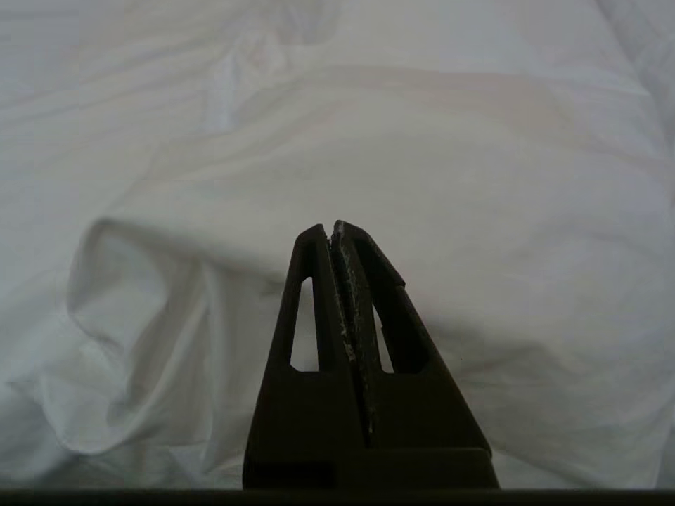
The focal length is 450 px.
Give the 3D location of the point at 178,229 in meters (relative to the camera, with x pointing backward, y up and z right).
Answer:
(-0.170, 0.009, -0.061)

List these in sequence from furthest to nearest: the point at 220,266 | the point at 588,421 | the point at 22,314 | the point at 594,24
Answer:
the point at 594,24
the point at 22,314
the point at 588,421
the point at 220,266

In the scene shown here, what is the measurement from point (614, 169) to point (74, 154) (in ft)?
1.145

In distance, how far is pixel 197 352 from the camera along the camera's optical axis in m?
0.201

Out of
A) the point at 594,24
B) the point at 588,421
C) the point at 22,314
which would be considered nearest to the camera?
the point at 588,421

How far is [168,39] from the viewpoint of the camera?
1.531 ft

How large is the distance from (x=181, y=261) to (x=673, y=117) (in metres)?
0.422

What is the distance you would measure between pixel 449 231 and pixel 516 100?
0.358ft

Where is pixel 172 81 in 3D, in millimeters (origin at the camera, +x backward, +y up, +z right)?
(-399, 155, -149)

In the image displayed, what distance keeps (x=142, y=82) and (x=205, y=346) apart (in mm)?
301

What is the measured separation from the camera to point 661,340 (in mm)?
218

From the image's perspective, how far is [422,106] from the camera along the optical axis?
0.215 m

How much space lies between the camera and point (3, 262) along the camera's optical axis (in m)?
0.281

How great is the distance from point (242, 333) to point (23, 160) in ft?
0.820

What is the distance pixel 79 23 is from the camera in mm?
489

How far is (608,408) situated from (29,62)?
0.536 m

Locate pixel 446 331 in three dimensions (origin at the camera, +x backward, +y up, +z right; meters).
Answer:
(-0.187, -0.032, 0.043)

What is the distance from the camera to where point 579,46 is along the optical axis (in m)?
0.327

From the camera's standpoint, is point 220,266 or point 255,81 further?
point 255,81

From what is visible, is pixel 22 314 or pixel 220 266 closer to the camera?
pixel 220 266

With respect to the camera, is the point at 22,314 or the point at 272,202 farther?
the point at 22,314

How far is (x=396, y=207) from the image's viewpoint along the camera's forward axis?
188 mm

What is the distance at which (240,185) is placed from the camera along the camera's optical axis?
0.178 meters
